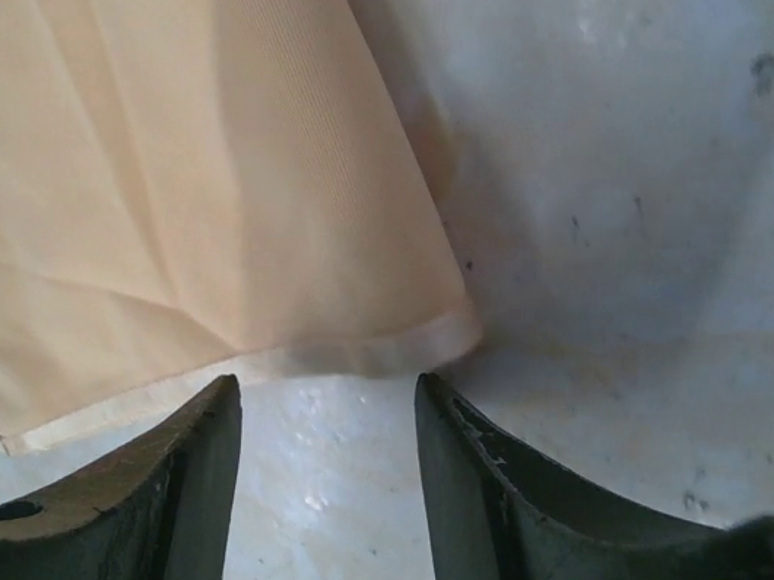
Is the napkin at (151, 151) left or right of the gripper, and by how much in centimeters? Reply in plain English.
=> It's 4.6 cm left.
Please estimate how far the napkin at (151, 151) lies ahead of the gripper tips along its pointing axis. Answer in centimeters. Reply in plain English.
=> About 5.2 cm, forward only.
